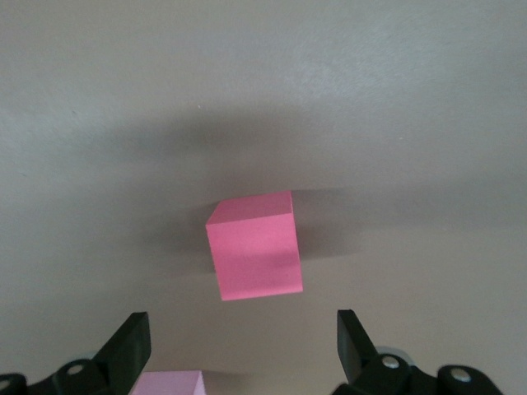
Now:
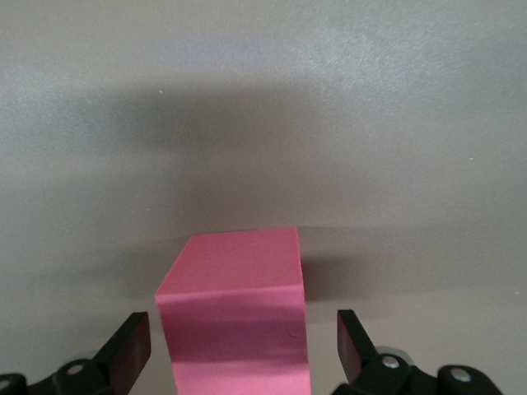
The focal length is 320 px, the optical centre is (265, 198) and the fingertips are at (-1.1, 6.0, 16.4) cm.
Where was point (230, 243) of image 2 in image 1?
[247, 202]
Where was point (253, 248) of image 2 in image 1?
[262, 203]
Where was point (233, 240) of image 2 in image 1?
[249, 201]
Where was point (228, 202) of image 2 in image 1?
[244, 178]
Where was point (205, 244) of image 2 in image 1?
[231, 203]
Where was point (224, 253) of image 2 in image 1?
[244, 207]
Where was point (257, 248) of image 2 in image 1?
[265, 203]
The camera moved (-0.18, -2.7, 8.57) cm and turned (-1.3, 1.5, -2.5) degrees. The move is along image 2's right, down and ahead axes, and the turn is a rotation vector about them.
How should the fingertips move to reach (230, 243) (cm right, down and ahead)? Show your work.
Same point in image 1: (247, 202)
Lens distortion: small
With the camera's turn undone = (247, 202) rotated by (1.3, -1.5, 2.5) degrees = (239, 194)
Disparity in y = 194 - 243 = -49 px
Pixels from centre = 194 - 198 = -4 px
Depth = (focal length * move down - pixels from centre * move ahead) / disparity = (320 * (-2.7) - (-4) * 8.57) / (-49) = (-864 - (-34.28)) / (-49) = -829.72 / (-49) = 16.9 cm
Right of the camera = (x - centre x) * depth / focal length = (230 - 265) * 16.9 / 320 = -1.8 cm
Down from the camera = (y - centre y) * depth / focal length = (243 - 198) * 16.9 / 320 = 2.4 cm
Offset = (right, down, depth) - fingertips = (-1.8, 2.4, 16.9) - (-1.1, 6.0, 16.4) = (-0.7, -3.6, 0.5) cm
Between the fingers? no
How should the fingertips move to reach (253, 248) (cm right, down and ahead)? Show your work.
Same point in image 1: (262, 203)
Lens distortion: small
With the camera's turn undone = (262, 203) rotated by (1.3, -1.5, 2.5) degrees = (254, 195)
Disparity in y = 195 - 248 = -53 px
Pixels from centre = 195 - 198 = -3 px
Depth = (focal length * move down - pixels from centre * move ahead) / disparity = (320 * (-2.7) - (-3) * 8.57) / (-53) = (-864 - (-25.71)) / (-53) = -838.29 / (-53) = 15.8 cm
Right of the camera = (x - centre x) * depth / focal length = (253 - 265) * 15.8 / 320 = -0.6 cm
Down from the camera = (y - centre y) * depth / focal length = (248 - 198) * 15.8 / 320 = 2.5 cm
Offset = (right, down, depth) - fingertips = (-0.6, 2.5, 15.8) - (-1.1, 6.0, 16.4) = (0.5, -3.5, -0.6) cm
Between the fingers? no
